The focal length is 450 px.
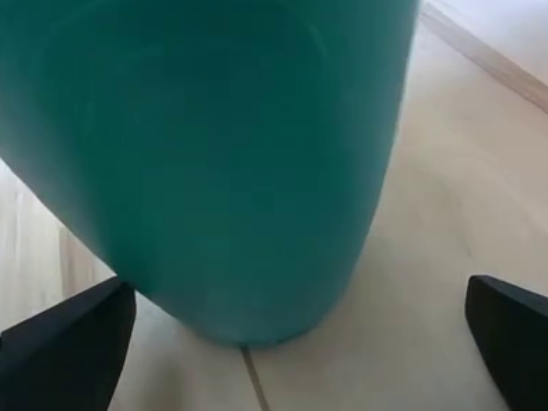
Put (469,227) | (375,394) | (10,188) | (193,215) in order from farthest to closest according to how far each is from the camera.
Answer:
1. (10,188)
2. (469,227)
3. (375,394)
4. (193,215)

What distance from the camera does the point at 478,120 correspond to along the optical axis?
153mm

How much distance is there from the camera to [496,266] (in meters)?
0.116

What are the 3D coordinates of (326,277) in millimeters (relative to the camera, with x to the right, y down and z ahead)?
(11, 15, 94)

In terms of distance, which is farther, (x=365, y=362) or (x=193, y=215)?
(x=365, y=362)

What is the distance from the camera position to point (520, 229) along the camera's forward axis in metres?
0.122

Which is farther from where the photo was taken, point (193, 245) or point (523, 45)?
point (523, 45)

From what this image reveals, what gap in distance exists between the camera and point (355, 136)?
0.213 ft

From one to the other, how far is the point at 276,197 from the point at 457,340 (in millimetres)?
67

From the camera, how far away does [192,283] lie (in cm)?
8.2

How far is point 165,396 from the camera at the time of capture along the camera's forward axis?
10.6cm

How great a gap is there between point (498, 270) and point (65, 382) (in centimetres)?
10.1

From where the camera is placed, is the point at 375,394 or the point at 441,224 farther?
the point at 441,224

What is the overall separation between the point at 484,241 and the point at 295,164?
8.2 centimetres

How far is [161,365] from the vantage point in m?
0.111

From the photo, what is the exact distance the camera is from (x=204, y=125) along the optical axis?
5.4 cm

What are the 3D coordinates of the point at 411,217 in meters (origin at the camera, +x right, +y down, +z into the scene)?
(0.039, 0.003, 0.130)

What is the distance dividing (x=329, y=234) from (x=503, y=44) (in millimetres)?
146

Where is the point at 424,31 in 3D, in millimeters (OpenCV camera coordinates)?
(63, -73, 194)

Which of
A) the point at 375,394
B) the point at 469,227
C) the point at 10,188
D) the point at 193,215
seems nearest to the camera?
the point at 193,215

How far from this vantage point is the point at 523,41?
0.179m

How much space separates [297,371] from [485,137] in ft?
0.318
